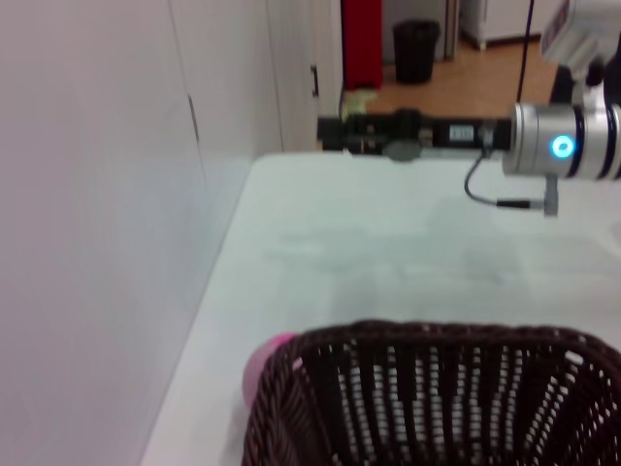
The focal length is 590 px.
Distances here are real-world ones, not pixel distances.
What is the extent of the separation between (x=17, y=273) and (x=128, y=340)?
0.437 ft

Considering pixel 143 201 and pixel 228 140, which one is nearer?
pixel 143 201

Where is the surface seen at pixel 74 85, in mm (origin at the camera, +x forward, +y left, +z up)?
(359, 138, 90)

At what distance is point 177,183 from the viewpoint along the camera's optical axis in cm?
52.0

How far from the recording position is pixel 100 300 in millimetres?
384

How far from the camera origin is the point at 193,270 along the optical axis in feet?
1.828

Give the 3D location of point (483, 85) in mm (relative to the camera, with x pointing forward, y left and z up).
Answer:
(2357, -711, 593)

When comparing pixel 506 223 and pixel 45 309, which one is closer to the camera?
pixel 45 309

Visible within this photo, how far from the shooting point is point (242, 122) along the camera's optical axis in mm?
746

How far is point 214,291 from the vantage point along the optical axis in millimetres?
585

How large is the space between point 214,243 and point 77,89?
0.926ft

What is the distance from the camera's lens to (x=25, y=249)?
0.309m

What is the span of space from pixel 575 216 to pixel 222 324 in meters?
0.393

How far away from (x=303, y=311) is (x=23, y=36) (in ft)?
1.094

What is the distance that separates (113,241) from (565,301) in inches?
15.33

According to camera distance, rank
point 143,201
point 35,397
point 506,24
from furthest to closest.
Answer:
point 506,24 > point 143,201 > point 35,397

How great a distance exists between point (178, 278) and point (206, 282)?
2.91 inches

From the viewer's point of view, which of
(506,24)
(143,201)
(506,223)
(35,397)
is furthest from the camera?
(506,24)

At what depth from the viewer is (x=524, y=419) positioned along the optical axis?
0.391 m

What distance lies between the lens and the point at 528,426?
393 millimetres

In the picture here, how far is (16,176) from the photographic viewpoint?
0.304m

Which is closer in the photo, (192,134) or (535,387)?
(535,387)

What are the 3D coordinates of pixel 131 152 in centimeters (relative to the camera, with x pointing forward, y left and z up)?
(43.2, 12.6, 6.0)
